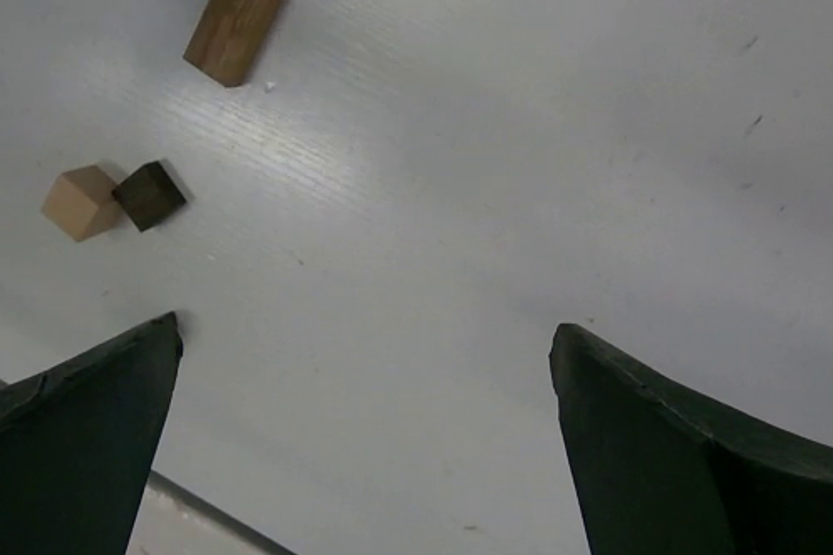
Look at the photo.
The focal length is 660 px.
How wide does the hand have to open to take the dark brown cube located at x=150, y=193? Around 3 cm across.
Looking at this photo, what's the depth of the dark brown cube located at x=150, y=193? I'd say 38 cm.
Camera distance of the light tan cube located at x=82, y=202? Looks like 37 cm.
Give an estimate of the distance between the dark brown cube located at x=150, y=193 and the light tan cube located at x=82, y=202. That's roughly 4 cm.
